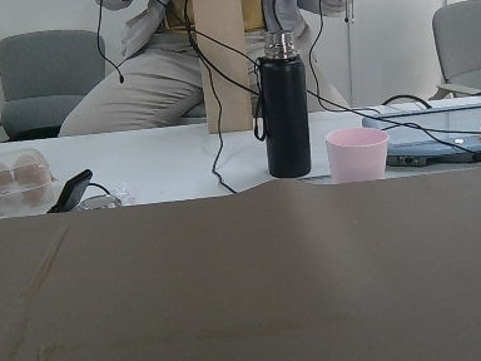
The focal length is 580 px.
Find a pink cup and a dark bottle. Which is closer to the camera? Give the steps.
Pink cup: pixel (356, 149), depth ≈ 67.2 cm
Dark bottle: pixel (284, 108), depth ≈ 89.6 cm
Depths: 67.2 < 89.6
Closer: pink cup
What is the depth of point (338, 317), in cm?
39.4
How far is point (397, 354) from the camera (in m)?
0.355
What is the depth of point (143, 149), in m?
1.133
